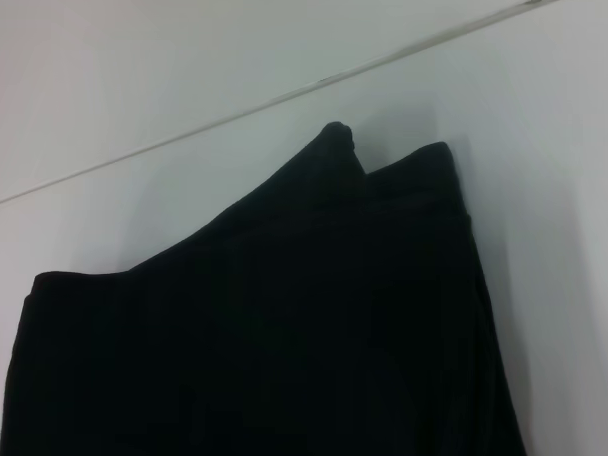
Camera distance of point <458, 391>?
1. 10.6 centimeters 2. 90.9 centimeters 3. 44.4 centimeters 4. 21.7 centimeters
4. 21.7 centimeters
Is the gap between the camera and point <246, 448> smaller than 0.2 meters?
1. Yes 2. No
2. No
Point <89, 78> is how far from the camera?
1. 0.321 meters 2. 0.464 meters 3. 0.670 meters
2. 0.464 meters
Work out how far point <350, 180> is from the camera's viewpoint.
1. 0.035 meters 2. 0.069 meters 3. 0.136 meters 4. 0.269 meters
4. 0.269 meters
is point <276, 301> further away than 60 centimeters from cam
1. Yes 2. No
2. No
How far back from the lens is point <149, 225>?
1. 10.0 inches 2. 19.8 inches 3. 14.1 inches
3. 14.1 inches
